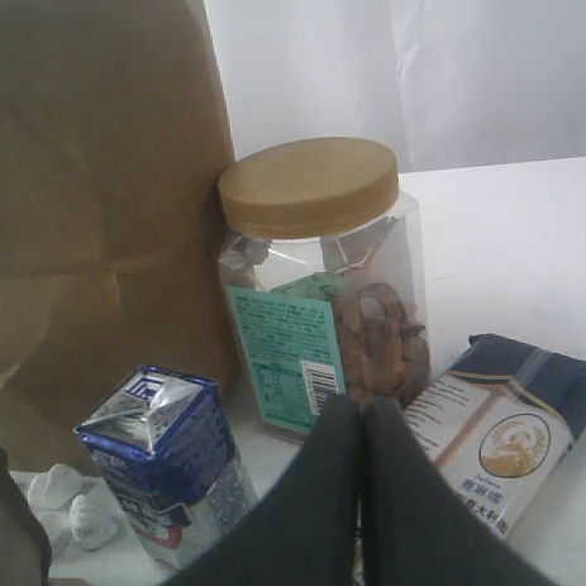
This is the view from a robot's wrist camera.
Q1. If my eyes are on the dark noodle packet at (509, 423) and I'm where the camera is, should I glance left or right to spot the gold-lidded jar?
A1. Left.

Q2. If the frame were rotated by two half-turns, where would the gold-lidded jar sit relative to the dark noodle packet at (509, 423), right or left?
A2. Left.

